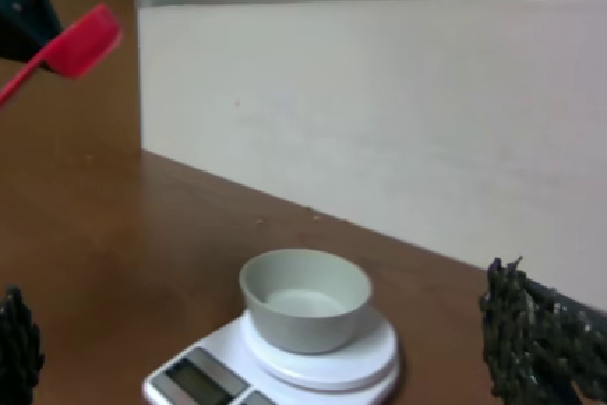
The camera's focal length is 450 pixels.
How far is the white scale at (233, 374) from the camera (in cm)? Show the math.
Actual size ≈ 20.5 cm
Edges: (161, 366), (399, 360)
Apparent size = √((399 − 161)² + (366 − 360)²) = 238 px
Distance from the camera = focal length × actual size ÷ apparent size = 450 × 20.5 ÷ 238 = 38.8 cm
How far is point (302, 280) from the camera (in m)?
0.47
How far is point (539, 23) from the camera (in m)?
0.53
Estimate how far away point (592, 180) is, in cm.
51.7
